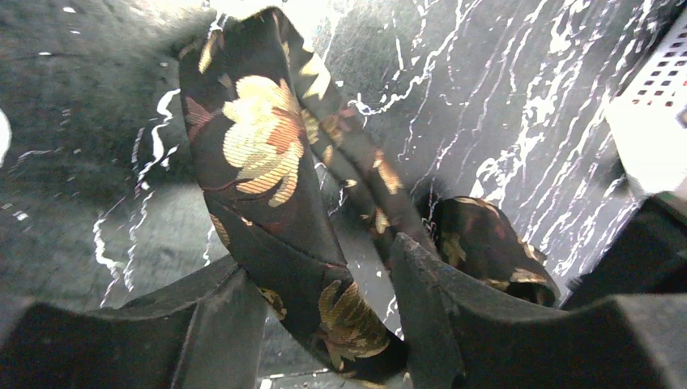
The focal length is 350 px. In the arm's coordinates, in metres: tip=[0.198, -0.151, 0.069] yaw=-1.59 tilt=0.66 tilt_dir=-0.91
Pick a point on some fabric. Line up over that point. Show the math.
Fabric: at (268, 115)
Spot straight below the gripper: (277, 188)
Gap right in the picture ≈ -0.025 m
Gap up in the picture ≈ 0.058 m
Picture right, in the arm's axes = (cos(yaw), sin(yaw)) = (cos(-1.59), sin(-1.59)) = (-0.019, -1.000)
Picture up, in the arm's axes = (-sin(yaw), cos(yaw)) = (1.000, -0.019)
Move = gap right × picture right + gap up × picture up = -0.025 × (-0.019, -1.000) + 0.058 × (1.000, -0.019) = (0.058, 0.024) m
New position = tip + move = (0.198, -0.151) + (0.058, 0.024) = (0.256, -0.127) m
Distance to move = √(0.058² + 0.024²) = 0.063 m
Already lined up (within 0.02 m)? 0.063 ≥ 0.02, so no
